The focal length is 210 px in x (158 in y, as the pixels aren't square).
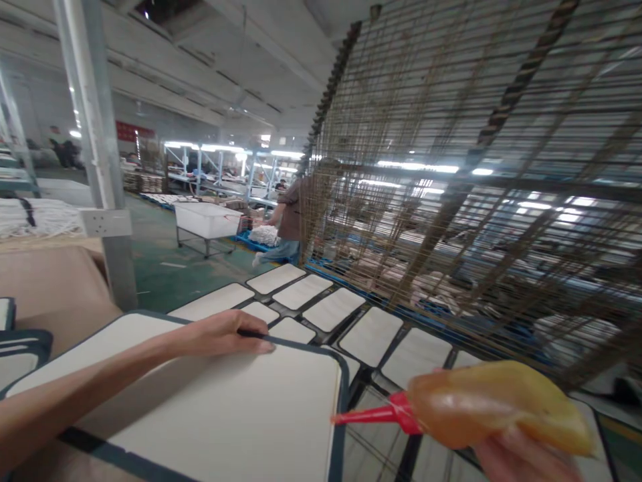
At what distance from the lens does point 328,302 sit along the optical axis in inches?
35.99

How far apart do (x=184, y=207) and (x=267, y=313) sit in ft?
7.06

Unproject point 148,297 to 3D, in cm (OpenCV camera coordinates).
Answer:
(-130.1, 56.1, 142.3)

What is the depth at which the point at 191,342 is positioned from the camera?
192 millimetres

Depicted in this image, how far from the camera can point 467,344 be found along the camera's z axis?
31.76 inches

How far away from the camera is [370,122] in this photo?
75.4 centimetres

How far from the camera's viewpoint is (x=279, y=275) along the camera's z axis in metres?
1.04

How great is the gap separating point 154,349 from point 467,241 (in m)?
3.83

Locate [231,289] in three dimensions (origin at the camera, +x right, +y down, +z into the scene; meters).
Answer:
(-0.400, 0.286, 0.882)

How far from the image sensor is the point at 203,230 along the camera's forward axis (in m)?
2.22

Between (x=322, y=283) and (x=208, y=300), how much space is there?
528 mm

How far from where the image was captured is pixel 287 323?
2.493 feet

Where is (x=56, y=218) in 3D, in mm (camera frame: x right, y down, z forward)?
(-1481, -172, 1011)

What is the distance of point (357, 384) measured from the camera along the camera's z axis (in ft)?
1.84

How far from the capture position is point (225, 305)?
77.9 centimetres
